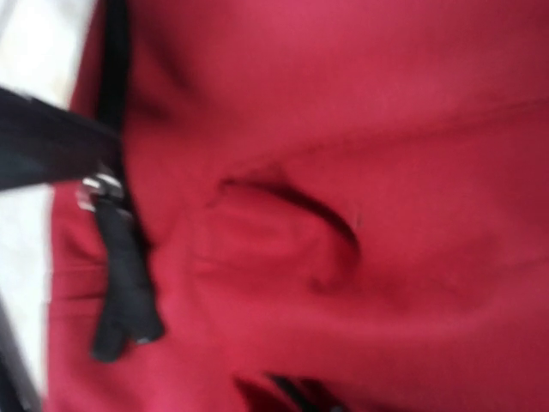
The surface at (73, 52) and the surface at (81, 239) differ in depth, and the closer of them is the surface at (81, 239).
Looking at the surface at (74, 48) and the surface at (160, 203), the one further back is the surface at (74, 48).
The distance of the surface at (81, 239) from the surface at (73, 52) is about 9.9 cm.
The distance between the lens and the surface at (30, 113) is 7.4 cm.
